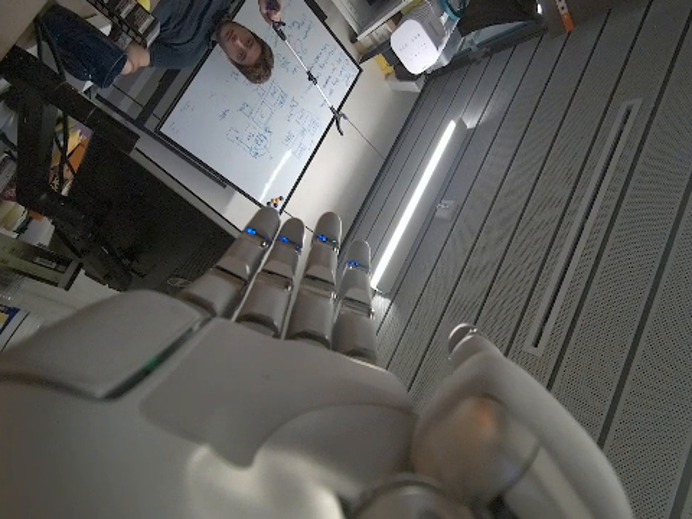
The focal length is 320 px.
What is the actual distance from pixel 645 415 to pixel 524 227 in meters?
0.877

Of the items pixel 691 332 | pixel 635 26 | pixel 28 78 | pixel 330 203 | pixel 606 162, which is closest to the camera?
pixel 28 78

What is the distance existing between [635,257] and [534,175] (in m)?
0.665

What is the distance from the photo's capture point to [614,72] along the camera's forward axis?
61.91 inches

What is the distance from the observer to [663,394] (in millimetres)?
919

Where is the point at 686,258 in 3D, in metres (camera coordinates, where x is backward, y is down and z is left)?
(-1.024, -0.002, -1.190)

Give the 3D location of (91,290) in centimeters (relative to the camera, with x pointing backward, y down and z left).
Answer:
(-166.6, 14.3, 123.8)

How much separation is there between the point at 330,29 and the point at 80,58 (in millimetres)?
1969

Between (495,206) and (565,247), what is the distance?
477mm

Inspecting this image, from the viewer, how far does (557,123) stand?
1.699 m

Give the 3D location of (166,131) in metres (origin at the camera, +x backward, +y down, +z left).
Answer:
(-1.825, -0.636, 0.962)

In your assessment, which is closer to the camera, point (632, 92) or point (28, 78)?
point (28, 78)

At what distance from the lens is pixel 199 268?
928 millimetres

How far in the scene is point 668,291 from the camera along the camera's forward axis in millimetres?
1024

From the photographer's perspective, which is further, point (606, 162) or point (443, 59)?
point (443, 59)

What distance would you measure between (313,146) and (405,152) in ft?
2.903

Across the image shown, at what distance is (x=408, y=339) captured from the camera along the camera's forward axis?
5.804 ft

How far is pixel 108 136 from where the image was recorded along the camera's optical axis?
1.798 ft

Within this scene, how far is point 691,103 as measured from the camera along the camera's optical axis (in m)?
1.239

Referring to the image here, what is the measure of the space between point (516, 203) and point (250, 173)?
1582mm

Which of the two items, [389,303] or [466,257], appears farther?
[389,303]

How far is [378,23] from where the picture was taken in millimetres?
2190

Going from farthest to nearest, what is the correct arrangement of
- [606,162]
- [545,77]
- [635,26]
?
1. [545,77]
2. [635,26]
3. [606,162]
